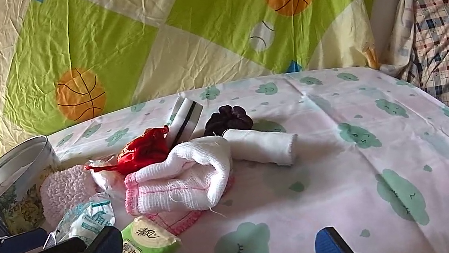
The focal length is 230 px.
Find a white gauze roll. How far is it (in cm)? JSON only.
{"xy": [261, 147], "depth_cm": 23.0}
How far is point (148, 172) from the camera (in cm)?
19.4
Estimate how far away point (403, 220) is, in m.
0.138
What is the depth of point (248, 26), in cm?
45.1
